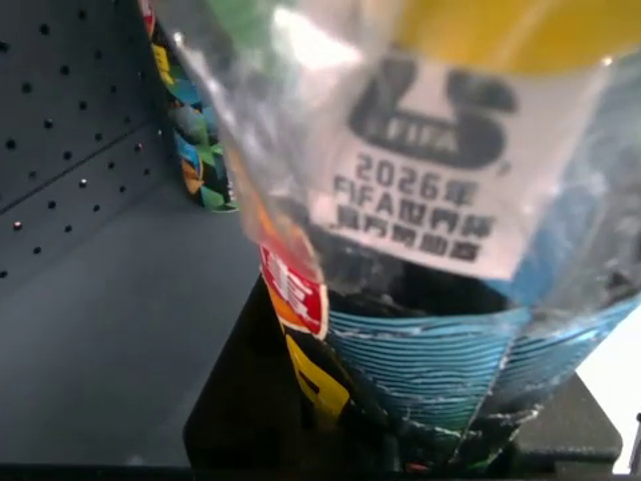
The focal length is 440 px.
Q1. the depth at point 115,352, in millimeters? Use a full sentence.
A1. Point 115,352 has a depth from the camera of 278 mm.

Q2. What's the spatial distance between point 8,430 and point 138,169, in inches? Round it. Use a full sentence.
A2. As the crow flies, point 8,430 to point 138,169 is 8 in.

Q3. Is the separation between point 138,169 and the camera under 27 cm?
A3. no

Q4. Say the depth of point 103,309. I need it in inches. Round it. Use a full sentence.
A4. In camera coordinates, point 103,309 has a depth of 12 in.

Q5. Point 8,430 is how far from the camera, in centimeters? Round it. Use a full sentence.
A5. From where the picture was taken, point 8,430 is about 24 cm away.

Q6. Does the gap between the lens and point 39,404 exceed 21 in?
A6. no

